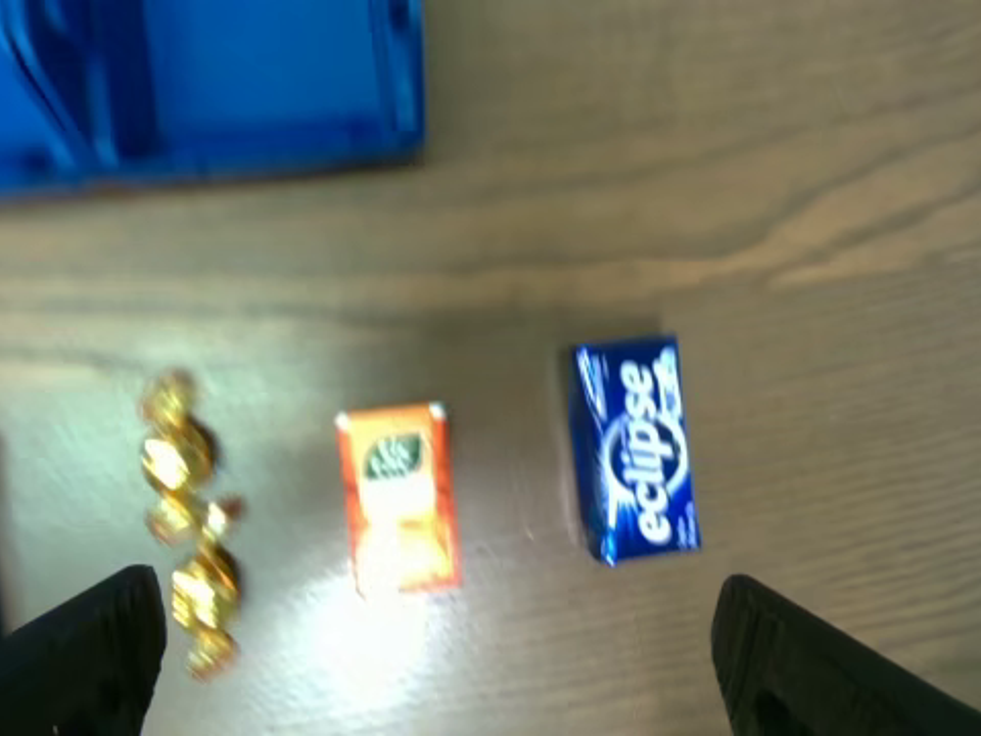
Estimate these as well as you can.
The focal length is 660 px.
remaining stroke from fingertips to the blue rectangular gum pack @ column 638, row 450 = 13.0 centimeters
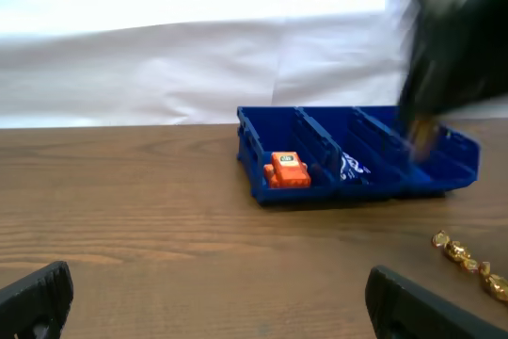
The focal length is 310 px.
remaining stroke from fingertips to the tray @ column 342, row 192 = 27.1 centimeters
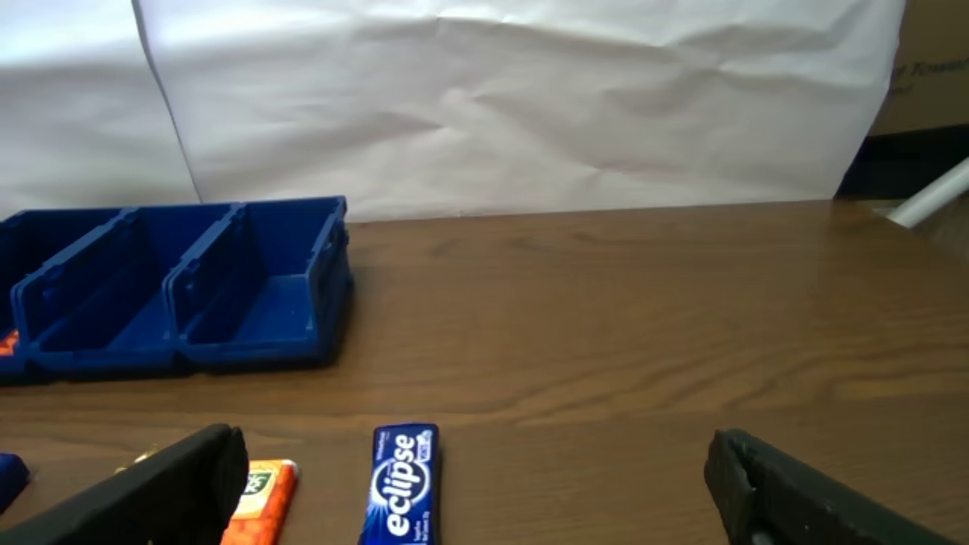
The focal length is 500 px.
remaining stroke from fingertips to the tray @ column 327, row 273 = 26.6 centimeters
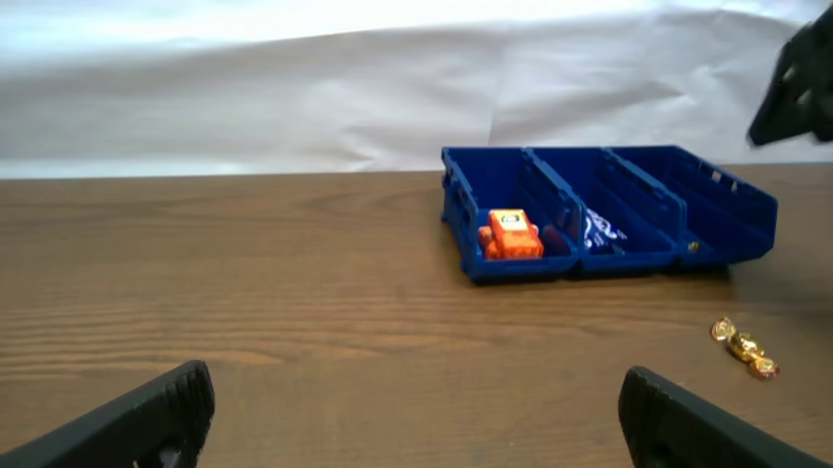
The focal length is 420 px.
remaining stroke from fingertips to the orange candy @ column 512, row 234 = 28.5 centimeters
